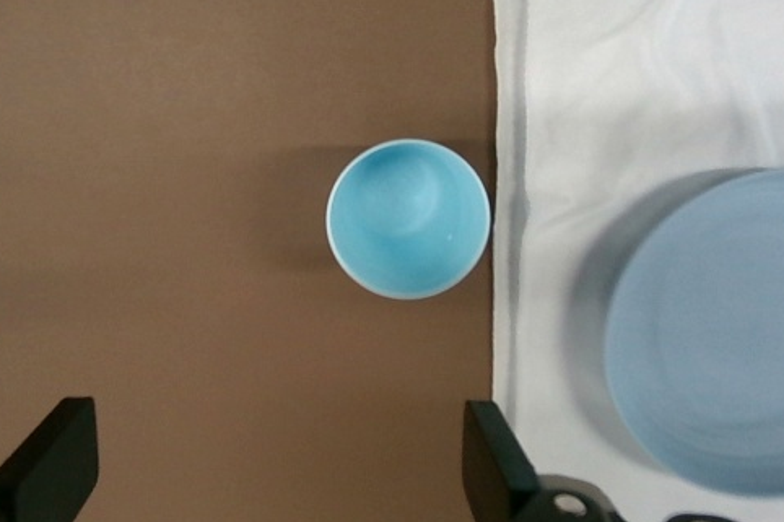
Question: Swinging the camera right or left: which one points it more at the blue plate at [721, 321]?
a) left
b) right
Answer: b

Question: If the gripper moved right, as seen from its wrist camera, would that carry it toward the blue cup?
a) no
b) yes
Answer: b

